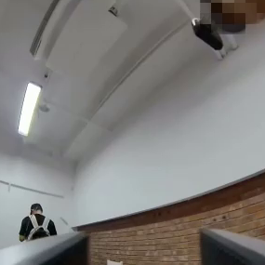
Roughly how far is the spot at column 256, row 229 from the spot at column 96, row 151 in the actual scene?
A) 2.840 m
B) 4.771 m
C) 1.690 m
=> A
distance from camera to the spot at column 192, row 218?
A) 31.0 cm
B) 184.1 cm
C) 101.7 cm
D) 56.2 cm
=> C
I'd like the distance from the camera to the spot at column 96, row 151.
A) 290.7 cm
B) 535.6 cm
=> A
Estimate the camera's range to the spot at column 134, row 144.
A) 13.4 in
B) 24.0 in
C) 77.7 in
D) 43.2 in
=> C
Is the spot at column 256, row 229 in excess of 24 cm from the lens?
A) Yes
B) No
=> A
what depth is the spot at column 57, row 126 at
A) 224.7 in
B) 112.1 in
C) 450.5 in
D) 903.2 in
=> B
